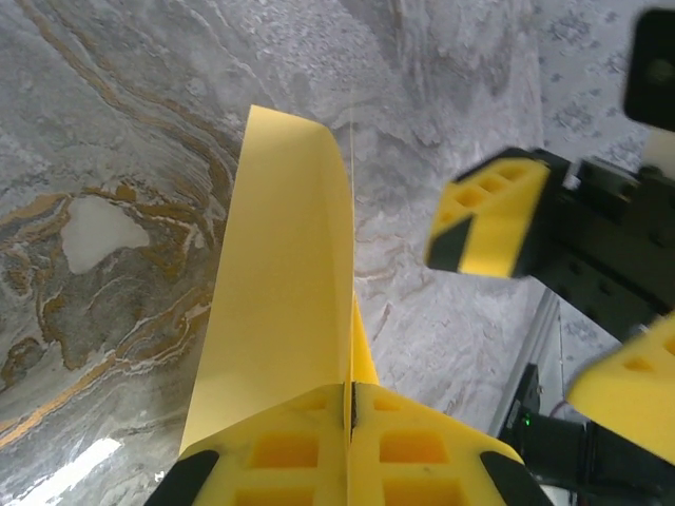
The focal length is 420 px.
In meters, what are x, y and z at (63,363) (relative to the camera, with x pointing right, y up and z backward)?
(-0.068, -0.027, -0.100)

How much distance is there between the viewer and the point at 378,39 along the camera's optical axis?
0.213 m

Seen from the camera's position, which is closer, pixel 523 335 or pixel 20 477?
pixel 20 477

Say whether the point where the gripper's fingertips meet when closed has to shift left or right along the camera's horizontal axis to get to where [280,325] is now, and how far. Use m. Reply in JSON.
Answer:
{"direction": "left", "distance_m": 0.023}

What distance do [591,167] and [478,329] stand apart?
19.6cm

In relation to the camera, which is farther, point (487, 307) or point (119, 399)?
point (487, 307)

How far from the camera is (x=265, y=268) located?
0.144 m

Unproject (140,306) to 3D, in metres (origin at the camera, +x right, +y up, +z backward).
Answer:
(-0.056, -0.015, -0.115)

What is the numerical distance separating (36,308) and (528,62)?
546 mm

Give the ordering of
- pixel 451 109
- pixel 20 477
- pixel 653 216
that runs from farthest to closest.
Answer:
pixel 451 109 > pixel 653 216 > pixel 20 477

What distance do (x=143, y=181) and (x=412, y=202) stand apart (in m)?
0.166

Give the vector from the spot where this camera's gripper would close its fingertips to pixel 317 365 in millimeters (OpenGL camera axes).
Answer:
(-10, -4, -52)

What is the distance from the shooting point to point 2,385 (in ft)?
0.296

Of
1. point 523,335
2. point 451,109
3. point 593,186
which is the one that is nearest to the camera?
point 593,186

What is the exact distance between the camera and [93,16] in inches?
4.08

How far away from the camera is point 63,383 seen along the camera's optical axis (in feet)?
0.326

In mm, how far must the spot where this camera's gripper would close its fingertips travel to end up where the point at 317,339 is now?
55

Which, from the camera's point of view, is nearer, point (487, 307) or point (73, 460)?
point (73, 460)

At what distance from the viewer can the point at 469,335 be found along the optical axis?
0.334 meters

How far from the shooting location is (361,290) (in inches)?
8.06

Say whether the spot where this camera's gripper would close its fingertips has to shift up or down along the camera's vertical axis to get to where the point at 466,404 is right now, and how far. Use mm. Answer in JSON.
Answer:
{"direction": "down", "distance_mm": 87}

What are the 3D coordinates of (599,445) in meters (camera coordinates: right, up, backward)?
(0.240, -0.179, -0.383)

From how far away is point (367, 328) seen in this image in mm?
211

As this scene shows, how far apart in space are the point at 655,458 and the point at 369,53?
0.406 meters

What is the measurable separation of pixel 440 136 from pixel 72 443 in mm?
257

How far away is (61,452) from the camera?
0.100m

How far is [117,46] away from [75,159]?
33 mm
